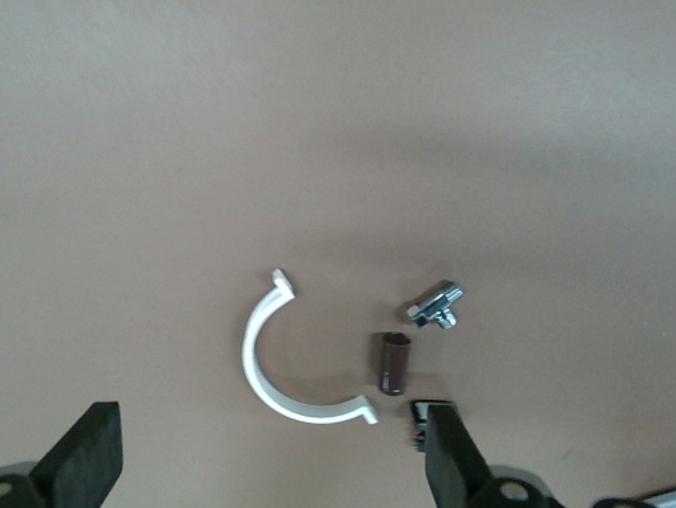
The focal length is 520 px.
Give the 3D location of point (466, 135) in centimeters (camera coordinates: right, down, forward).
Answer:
(12.4, -11.5, 50.7)

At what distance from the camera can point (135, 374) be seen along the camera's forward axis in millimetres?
553

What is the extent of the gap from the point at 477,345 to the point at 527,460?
17.0 centimetres

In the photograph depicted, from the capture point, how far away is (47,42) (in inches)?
17.48

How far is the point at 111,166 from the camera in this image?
1.586ft

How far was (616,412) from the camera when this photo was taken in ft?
2.044

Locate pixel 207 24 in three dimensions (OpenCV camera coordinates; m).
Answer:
(-0.118, -0.207, 0.453)

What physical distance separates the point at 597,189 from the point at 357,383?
322mm

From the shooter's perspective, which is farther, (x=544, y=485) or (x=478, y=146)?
(x=544, y=485)

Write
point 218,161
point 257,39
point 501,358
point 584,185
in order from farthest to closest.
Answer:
point 501,358 → point 584,185 → point 218,161 → point 257,39

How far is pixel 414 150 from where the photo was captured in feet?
1.662

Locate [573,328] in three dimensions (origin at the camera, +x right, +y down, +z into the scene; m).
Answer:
(0.257, 0.081, 0.584)

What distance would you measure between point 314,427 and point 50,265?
0.334 m

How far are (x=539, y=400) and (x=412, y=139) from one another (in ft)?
1.100

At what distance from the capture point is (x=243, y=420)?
582 millimetres

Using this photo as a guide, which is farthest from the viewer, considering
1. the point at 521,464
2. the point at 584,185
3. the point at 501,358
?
the point at 521,464

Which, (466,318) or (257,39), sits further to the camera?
(466,318)

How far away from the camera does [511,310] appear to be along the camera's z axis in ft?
1.869

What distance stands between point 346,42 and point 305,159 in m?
0.114

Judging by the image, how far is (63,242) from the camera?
0.502 meters

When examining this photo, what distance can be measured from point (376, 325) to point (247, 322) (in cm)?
13.7

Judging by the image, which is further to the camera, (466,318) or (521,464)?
(521,464)

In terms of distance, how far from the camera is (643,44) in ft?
1.627
